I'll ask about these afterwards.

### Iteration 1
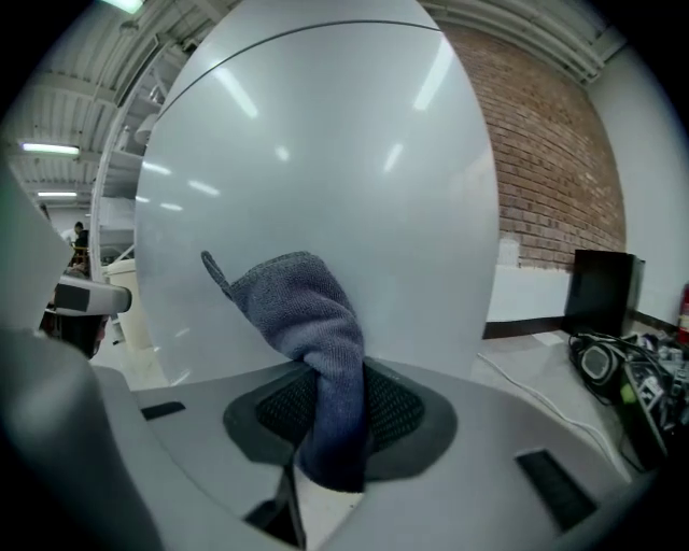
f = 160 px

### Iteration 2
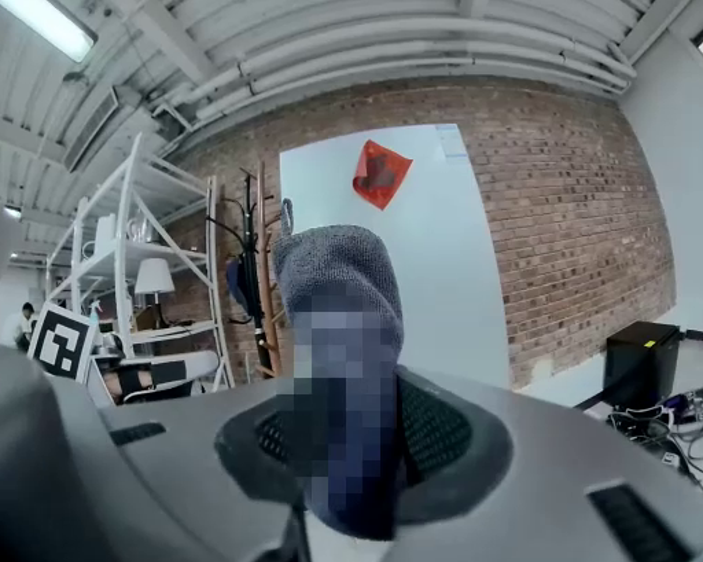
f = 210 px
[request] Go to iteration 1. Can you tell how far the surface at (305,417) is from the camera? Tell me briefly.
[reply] The depth is 3.1 inches.
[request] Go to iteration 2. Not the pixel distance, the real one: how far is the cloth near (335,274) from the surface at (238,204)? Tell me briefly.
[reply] 57.6 inches
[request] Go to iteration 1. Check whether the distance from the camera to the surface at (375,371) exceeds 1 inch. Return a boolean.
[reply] True
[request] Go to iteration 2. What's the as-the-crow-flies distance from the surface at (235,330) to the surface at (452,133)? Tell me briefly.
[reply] 58.0 inches
